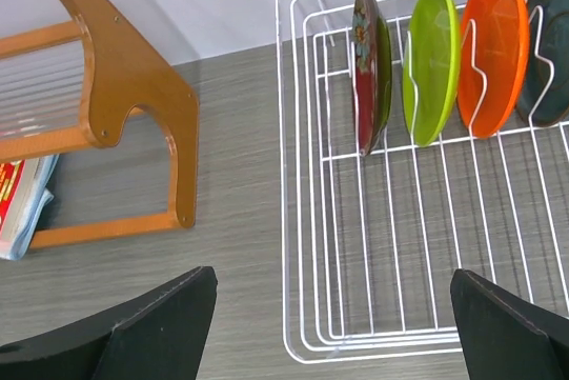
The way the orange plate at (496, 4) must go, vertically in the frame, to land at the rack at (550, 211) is down.
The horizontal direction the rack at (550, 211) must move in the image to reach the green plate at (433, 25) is left.
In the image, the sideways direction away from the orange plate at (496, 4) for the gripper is left.
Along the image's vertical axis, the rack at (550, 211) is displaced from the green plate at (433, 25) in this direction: down.
